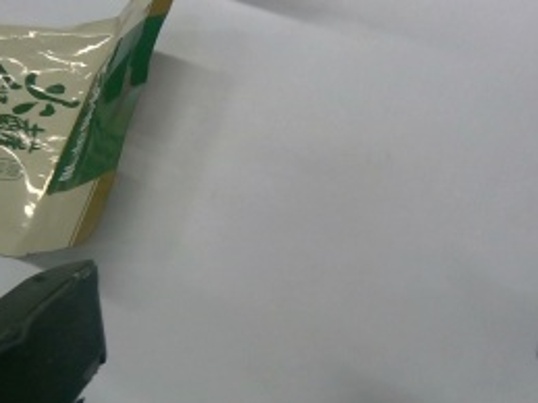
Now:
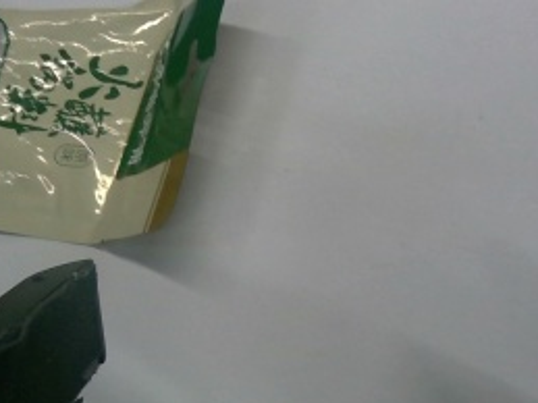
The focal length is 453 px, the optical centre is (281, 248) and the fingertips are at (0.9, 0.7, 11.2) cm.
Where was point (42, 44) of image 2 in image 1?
out of view
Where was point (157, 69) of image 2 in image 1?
[93, 91]
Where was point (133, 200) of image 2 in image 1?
[61, 215]
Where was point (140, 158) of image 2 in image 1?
[71, 175]
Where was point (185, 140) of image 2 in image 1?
[114, 160]
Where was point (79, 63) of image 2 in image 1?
[15, 78]
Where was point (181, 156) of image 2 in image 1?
[110, 175]
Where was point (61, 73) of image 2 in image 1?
out of view
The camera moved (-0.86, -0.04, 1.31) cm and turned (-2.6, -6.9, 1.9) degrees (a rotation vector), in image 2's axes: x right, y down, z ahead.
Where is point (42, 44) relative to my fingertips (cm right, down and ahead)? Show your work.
Match in image 1: out of view, so can't triangulate
Depth ≈ 20.2 cm
Right of the camera ≈ -10.8 cm
Down from the camera ≈ -9.2 cm
Offset = (right, down, depth) − fingertips = (-10.8, -9.2, 20.2) − (0.9, 0.7, 11.2) = (-11.7, -9.9, 9.0) cm
If I closed now, would that point be between the fingertips? no
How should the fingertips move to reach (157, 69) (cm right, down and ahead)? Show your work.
Match in image 1: (93, 91)
Lens distortion: small
Corrected for the turn = (93, 91) rotated by (2.6, 6.9, -1.9) degrees = (147, 80)
Parallax in y = 80 − 69 = 11 px
Pixels from centre = 80 − 248 = -168 px
Depth = (focal length × move down − pixels from centre × move ahead) / parallax = (453 × (-0.04) − (-168) × 1.31) / 11 = (-18.12 − (-220.08)) / 11 = 201.96 / 11 = 18.4 cm
Right of the camera = (x − centre x) × depth / focal length = (157 − 281) × 18.4 / 453 = -5.0 cm
Down from the camera = (y − centre y) × depth / focal length = (69 − 248) × 18.4 / 453 = -7.3 cm
Offset = (right, down, depth) − fingertips = (-5.0, -7.3, 18.4) − (0.9, 0.7, 11.2) = (-5.9, -8.0, 7.2) cm
If I closed now, would that point be between the fingertips? no
